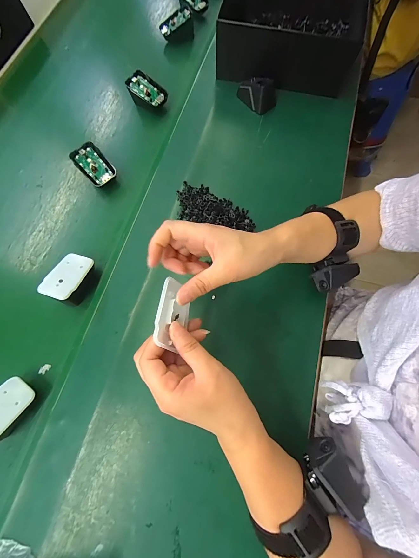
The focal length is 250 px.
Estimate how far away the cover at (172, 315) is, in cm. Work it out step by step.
Endpoints: (180, 283), (164, 349)
Physical span ≈ 6.6 cm
Span in pixels = √((180 - 164)² + (349 - 283)²) = 68 px
Depth = focal length · physical span / span in pixels = 250 · 6.6 / 68 = 24.3 cm
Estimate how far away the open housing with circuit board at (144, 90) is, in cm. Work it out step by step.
Endpoints: (127, 78), (162, 106)
Physical span ≈ 8.4 cm
Span in pixels = √((162 - 127)² + (106 - 78)²) = 45 px
Depth = focal length · physical span / span in pixels = 250 · 8.4 / 45 = 46.7 cm
